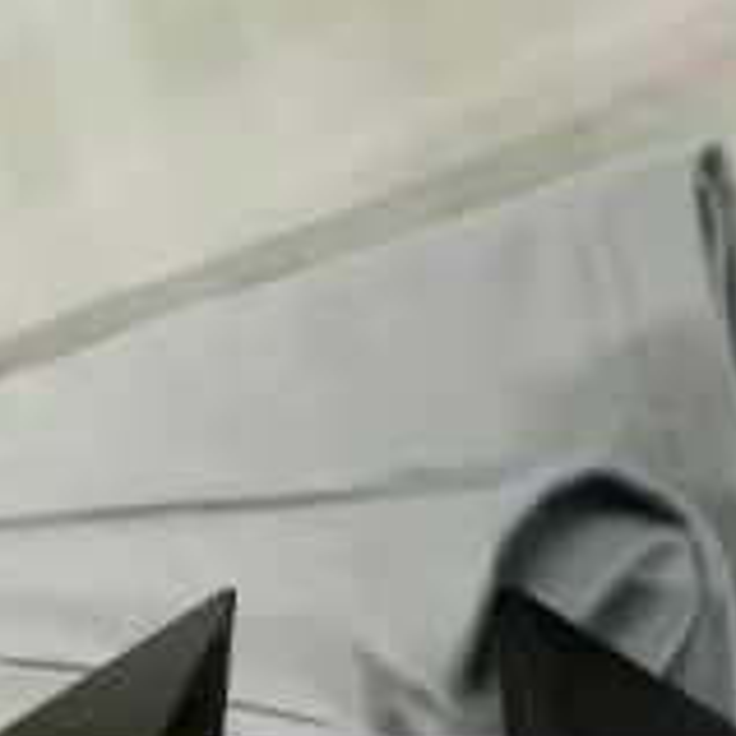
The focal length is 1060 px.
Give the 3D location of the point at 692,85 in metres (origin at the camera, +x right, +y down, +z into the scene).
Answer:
(0.052, -0.045, 0.174)

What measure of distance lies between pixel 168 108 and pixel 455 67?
0.09 m

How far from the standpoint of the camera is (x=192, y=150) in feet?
0.88

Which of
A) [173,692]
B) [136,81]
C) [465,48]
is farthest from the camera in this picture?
[136,81]

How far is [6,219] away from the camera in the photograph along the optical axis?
1.128ft

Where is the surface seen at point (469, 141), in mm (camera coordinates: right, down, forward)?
(20, -44, 207)

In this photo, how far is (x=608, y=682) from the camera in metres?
0.15

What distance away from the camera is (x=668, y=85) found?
0.18m

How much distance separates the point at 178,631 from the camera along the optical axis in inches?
6.55

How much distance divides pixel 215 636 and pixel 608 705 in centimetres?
6.5

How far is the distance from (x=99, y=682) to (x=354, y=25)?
14.1 centimetres

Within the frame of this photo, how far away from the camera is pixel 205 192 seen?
0.27 metres

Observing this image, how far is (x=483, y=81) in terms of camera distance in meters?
0.20

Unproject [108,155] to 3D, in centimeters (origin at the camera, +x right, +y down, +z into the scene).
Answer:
(-7.2, -5.9, 29.5)

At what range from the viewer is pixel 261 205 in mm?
255

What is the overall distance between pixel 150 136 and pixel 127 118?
1.1 centimetres

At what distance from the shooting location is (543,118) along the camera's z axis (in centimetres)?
19.4

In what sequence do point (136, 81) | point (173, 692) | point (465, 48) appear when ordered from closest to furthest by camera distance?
point (173, 692) < point (465, 48) < point (136, 81)

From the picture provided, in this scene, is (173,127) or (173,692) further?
(173,127)

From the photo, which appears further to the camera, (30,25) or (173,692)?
(30,25)

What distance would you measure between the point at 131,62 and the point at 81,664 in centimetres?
21.8

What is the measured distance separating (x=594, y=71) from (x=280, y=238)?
93 millimetres

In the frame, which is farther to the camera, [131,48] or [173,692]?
[131,48]
